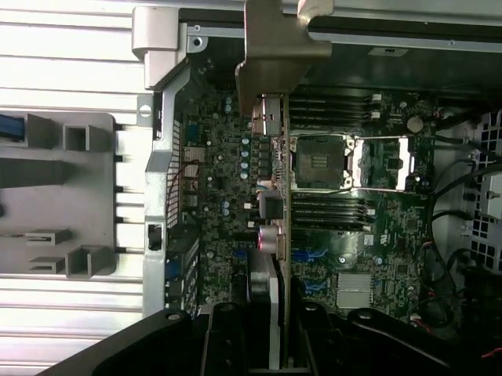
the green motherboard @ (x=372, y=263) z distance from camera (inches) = 15.1
